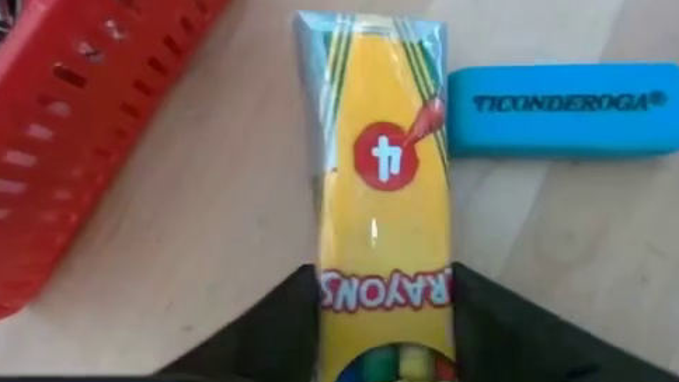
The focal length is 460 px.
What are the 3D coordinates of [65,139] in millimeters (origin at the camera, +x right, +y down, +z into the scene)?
(-63, -12, 103)

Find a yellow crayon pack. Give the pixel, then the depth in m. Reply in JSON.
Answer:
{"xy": [383, 209], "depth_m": 0.090}

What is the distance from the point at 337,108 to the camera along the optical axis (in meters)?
0.09

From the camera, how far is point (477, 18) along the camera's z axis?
12.1cm

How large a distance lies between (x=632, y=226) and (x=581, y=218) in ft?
0.04

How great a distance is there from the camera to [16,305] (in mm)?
121

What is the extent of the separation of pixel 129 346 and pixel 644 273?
131 millimetres

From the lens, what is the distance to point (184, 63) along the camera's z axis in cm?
13.0

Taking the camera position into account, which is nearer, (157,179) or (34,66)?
(34,66)

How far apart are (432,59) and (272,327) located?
6.1 centimetres

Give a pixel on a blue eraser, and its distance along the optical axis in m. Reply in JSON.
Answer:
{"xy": [568, 108], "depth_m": 0.102}

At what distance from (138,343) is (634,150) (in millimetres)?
132

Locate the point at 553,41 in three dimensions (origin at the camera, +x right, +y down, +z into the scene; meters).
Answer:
(0.054, -0.038, 0.116)

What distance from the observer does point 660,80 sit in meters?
0.10

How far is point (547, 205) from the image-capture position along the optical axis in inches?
4.30

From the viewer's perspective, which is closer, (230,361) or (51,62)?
(230,361)

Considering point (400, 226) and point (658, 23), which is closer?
point (400, 226)

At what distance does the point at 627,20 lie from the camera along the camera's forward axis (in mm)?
113

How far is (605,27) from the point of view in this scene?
11.4cm
